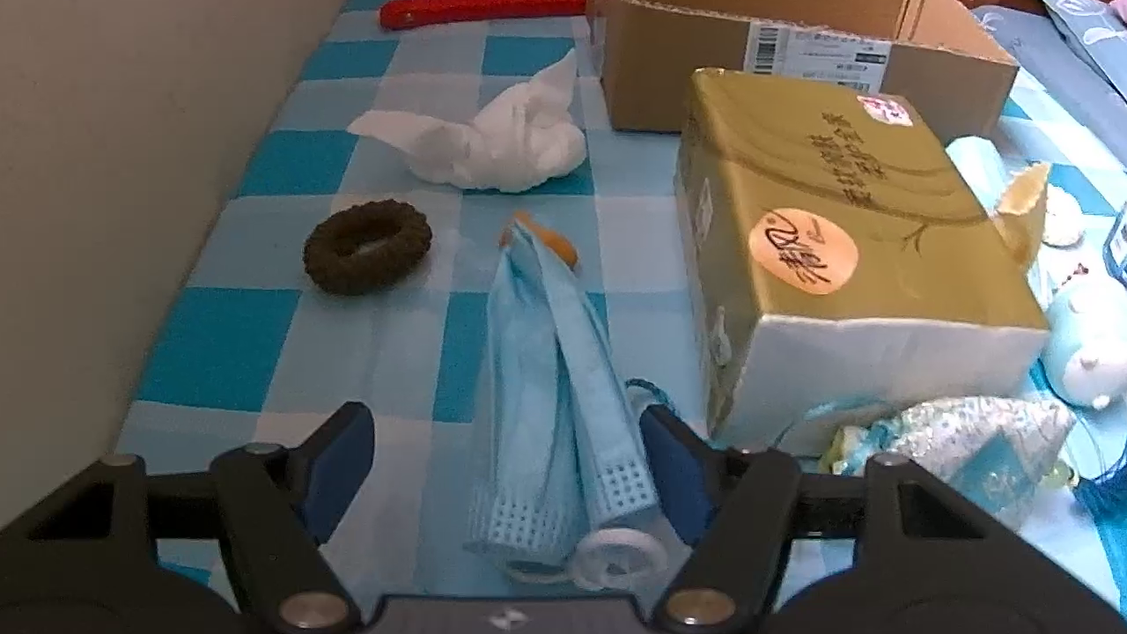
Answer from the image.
**Question:** With the camera looking straight north, which compass direction, west or east, leads from the blue face mask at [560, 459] toward the brown scrunchie?
**Answer:** west

**Question:** Of the brown scrunchie and the blue face mask, how many sit further left in the photo than the blue face mask: one or none?
**Answer:** one

**Question:** Viewed in portrait after a clockwise quarter-turn, does the cardboard box at [854, 279] lie toward the top or bottom?
**Answer:** bottom

**Question:** Say the cardboard box at [854, 279] is blown leftward. Does it drift toward the middle or the edge of the image?
**Answer:** the middle

**Question:** Suppose the gripper picks items starting from the bottom of the frame and working up. Which of the blue face mask or the white tissue does it pick second?
**Answer:** the white tissue

**Question:** Towing the white tissue and the blue face mask away from the lens together, is the blue face mask the trailing one?
**Answer:** yes

